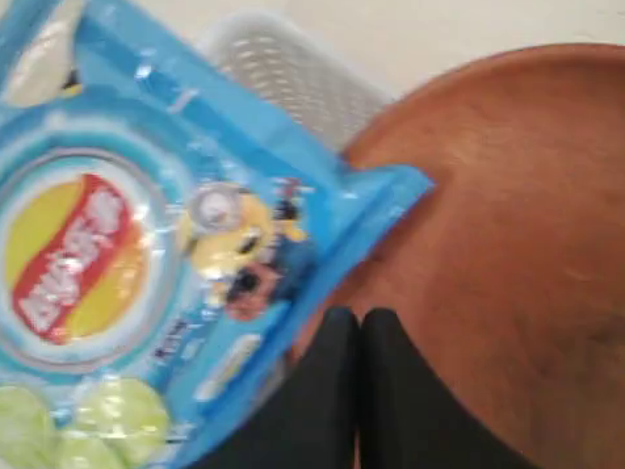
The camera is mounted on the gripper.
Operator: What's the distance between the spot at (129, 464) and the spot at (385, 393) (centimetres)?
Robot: Best guess: 9.5 centimetres.
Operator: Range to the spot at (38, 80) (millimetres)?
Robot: Close to 162 millimetres.
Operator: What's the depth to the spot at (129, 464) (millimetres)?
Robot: Looks like 159 millimetres.
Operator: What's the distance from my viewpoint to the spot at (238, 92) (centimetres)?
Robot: Roughly 16.1 centimetres from the viewpoint.
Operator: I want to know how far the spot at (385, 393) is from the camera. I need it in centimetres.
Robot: Its depth is about 8.8 centimetres.
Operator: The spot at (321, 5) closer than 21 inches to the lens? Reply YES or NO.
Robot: YES
